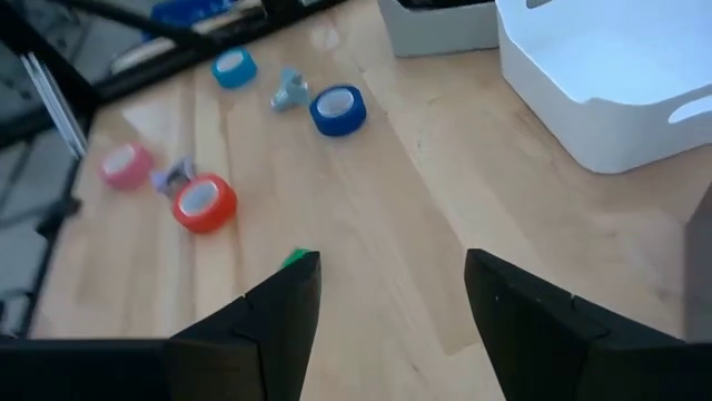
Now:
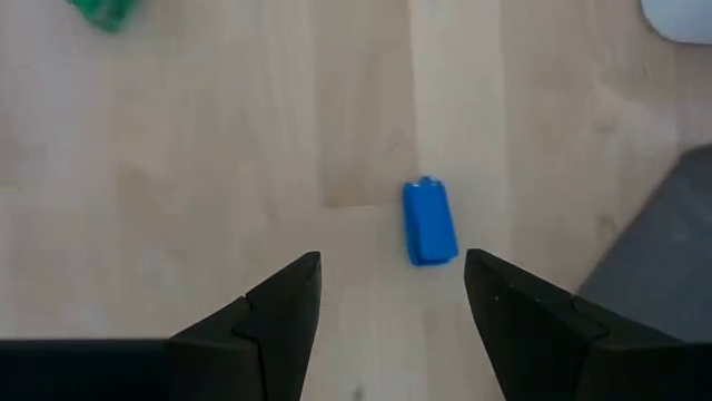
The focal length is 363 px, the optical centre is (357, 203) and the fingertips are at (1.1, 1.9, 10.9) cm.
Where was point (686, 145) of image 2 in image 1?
[683, 220]
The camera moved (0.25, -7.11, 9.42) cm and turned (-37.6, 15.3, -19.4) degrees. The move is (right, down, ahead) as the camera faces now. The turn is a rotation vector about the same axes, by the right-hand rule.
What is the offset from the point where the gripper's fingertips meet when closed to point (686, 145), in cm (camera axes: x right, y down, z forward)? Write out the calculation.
Match in image 1: (683, 220)
Lens distortion: small
Corrected for the turn = (683, 220) rotated by (37.6, -15.3, 19.4) degrees = (577, 71)
Parallax in x = 577 - 686 = -109 px
Pixels from centre = 577 - 357 = 220 px
Depth = (focal length * move right - pixels from centre * move ahead) / parallax = (363 * 0.25 - 220 * 9.42) / (-109) = (90.75 - 2072.4) / (-109) = -1981.65 / (-109) = 18.2 cm
Right of the camera ~ 16.8 cm
Down from the camera ~ -2.9 cm
From the fingertips = (right, down, depth) - fingertips = (16.8, -2.9, 18.2) - (1.1, 1.9, 10.9) = (15.7, -4.8, 7.3) cm
Between the fingers? no
